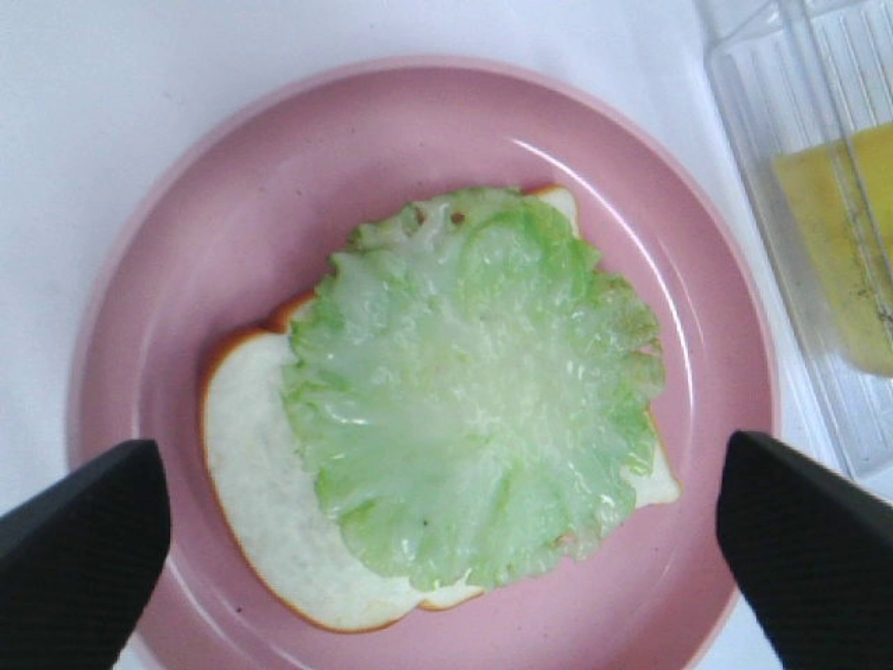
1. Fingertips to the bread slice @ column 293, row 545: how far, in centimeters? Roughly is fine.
9 centimeters, roughly.
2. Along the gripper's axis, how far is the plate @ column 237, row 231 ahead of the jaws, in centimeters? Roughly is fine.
Roughly 9 centimeters ahead of the tips.
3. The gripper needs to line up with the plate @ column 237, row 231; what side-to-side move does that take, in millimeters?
Looks like 58 millimeters to the left.
